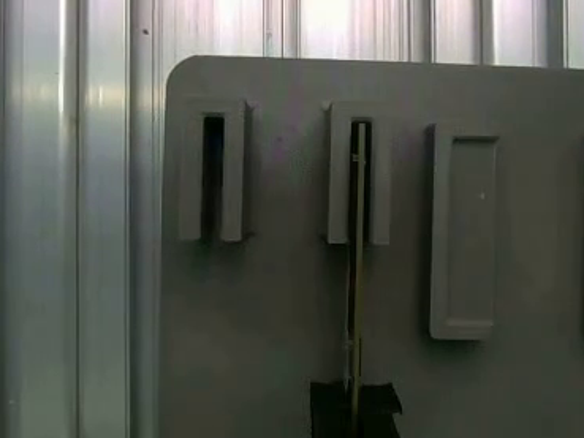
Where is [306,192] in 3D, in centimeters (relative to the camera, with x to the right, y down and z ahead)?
(0.4, -0.8, 17.4)

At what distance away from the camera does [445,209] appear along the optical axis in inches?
6.50

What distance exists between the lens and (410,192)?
0.17 meters

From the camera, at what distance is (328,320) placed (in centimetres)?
17.6

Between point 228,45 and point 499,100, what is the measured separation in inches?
3.10

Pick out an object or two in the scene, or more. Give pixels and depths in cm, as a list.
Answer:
- ram stick [356, 258]: 15.3 cm
- grey holder tray [284, 383]: 17.7 cm

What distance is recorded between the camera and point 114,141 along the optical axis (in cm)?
18.1

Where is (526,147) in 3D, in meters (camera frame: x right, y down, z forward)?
(0.066, -0.020, 0.172)

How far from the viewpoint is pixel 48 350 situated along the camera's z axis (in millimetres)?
184

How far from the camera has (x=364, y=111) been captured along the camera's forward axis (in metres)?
0.15

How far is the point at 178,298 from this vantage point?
0.18 m

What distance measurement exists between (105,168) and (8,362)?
0.205ft

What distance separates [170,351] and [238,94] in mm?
74

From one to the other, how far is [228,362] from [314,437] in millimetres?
46

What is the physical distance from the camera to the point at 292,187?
174mm
